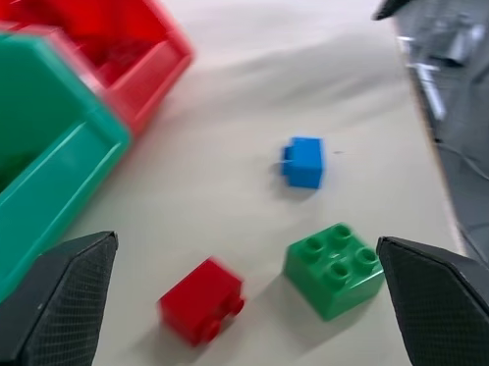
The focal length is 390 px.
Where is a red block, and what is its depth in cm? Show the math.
Location: (193, 309)
Endpoints: (175, 331), (231, 273)
Size in the image = sqrt((231 - 175)^2 + (331 - 273)^2) = 81 px
Actual size: about 3.2 cm
Depth = focal length * actual size / size in the image = 390 * 3.2 / 81 = 15.4 cm
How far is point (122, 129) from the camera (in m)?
0.210
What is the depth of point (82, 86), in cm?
19.7
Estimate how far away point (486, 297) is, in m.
0.067
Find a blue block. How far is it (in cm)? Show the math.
Location: (302, 165)
Endpoints: (281, 163), (324, 163)
Size in the image = 324 - 281 = 43 px
Actual size: about 2.5 cm
Depth = focal length * actual size / size in the image = 390 * 2.5 / 43 = 22.7 cm
